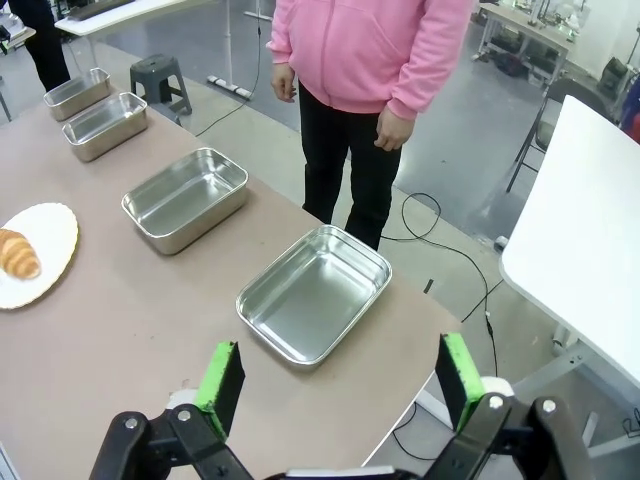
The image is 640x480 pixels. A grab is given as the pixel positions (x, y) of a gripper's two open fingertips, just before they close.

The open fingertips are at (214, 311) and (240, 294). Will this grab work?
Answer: No

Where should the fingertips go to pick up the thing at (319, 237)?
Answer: [[353, 301], [379, 320]]

